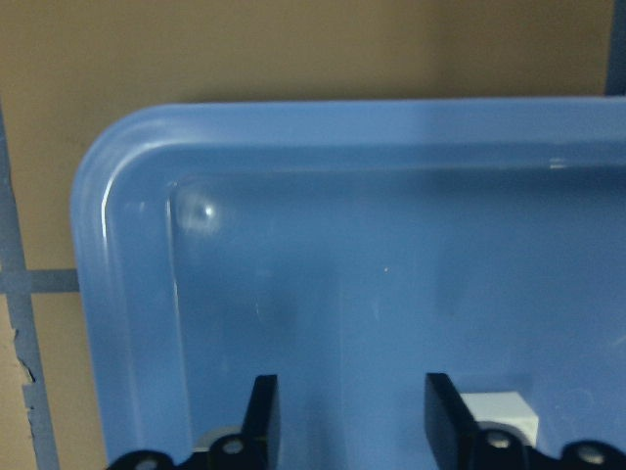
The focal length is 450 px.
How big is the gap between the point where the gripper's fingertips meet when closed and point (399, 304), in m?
0.05

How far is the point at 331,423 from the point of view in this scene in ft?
0.67

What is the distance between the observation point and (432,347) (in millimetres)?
197

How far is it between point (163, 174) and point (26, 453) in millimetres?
144

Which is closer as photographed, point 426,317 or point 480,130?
point 480,130

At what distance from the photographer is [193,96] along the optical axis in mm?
172

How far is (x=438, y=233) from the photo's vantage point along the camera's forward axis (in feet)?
0.61

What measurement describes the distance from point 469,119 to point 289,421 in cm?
14.5

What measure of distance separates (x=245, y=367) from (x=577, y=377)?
0.15m

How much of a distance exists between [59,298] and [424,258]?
0.498 ft

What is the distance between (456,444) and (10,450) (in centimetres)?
19.5

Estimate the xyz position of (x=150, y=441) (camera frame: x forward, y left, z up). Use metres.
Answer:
(0.175, 0.064, -0.079)

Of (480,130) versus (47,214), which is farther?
(47,214)

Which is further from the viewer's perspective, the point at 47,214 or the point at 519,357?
the point at 519,357

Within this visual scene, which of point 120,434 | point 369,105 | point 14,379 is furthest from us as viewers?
point 14,379

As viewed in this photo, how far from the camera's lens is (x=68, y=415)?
0.651 feet

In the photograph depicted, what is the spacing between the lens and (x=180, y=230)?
18.2 cm

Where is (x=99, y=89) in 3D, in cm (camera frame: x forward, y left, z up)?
(17.0, 8.1, 5.5)

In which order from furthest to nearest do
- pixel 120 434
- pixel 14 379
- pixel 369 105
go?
pixel 14 379
pixel 120 434
pixel 369 105

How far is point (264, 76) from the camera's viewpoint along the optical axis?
0.17m

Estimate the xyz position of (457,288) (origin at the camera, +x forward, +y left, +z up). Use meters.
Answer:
(0.192, -0.060, -0.022)

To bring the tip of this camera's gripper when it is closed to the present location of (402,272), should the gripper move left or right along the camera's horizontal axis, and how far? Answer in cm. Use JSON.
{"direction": "right", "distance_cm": 2.4}

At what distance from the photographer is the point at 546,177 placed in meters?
0.18

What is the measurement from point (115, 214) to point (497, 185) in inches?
5.69

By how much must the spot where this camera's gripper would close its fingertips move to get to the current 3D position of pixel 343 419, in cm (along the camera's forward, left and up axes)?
(4.2, 0.0, -2.4)

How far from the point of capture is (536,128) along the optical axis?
15.0cm

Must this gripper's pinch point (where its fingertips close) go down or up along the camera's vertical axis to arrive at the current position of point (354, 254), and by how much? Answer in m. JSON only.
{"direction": "up", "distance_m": 0.050}
